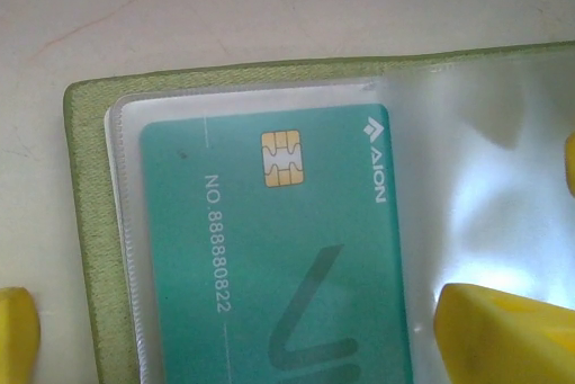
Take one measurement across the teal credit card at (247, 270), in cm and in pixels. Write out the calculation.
Real size ≈ 5.3 cm
Opposite edges: (155, 279), (400, 257)
Size in the image = √((400 - 155)² + (279 - 257)²) = 246 px
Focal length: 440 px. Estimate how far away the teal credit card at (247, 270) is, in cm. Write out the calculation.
Distance from the camera = focal length × real size / size in the image = 440 × 5.3 / 246 = 9.5 cm
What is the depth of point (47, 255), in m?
0.095
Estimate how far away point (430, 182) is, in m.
0.100
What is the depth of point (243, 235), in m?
0.089
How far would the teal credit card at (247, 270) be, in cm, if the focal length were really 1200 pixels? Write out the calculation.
Distance from the camera = focal length × real size / size in the image = 1200 × 5.3 / 246 = 25.9 cm
